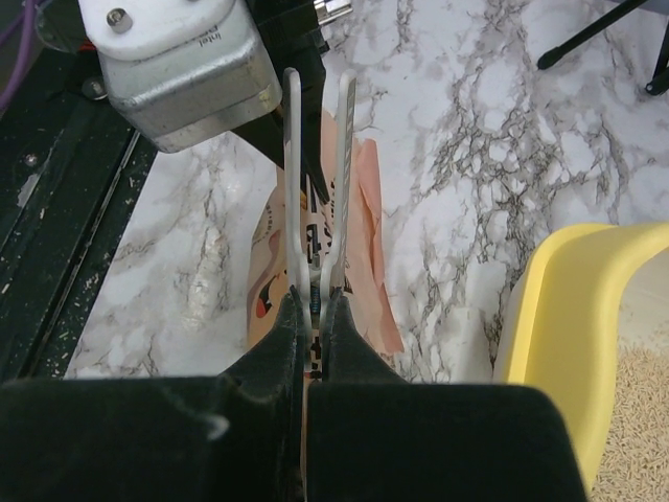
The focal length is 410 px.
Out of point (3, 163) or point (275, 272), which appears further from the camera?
point (3, 163)

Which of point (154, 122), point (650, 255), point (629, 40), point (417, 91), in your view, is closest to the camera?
point (154, 122)

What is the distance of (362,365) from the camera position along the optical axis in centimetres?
8.6

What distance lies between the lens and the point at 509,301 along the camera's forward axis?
396mm

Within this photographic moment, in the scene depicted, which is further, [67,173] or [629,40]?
[629,40]

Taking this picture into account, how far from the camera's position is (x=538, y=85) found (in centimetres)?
50.6

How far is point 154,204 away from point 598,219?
47.6 centimetres

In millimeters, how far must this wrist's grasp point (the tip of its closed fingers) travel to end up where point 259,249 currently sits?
183

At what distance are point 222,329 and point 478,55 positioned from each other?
447 millimetres

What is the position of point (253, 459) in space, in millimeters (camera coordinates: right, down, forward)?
(-10, 24, 48)

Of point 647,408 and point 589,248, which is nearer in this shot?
point 589,248

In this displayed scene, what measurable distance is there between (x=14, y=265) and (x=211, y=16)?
0.394 m

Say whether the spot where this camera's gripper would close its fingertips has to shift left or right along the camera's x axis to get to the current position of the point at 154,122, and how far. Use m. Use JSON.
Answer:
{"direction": "left", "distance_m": 0.043}

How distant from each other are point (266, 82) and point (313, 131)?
0.323 ft

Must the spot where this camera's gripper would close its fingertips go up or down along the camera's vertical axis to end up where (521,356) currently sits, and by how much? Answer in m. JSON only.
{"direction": "down", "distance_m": 0.058}

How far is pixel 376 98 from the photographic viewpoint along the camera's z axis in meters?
0.475

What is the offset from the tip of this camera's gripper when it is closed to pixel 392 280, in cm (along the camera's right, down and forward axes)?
(6.1, 0.8, 25.8)

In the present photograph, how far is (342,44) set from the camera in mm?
496

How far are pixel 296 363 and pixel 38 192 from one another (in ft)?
1.407

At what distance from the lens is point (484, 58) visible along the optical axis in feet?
1.677

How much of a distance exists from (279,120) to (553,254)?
0.842ft

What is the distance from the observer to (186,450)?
0.100 ft

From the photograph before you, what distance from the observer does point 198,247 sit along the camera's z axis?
0.397m

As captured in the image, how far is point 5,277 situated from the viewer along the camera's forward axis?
14.57 inches

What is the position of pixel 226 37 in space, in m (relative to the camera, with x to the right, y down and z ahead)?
(-0.026, -0.051, 0.097)

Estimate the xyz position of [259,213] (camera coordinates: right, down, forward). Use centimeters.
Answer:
(-7.8, -4.0, 41.5)

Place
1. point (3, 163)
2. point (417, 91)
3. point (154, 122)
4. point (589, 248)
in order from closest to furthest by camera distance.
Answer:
point (154, 122), point (589, 248), point (3, 163), point (417, 91)
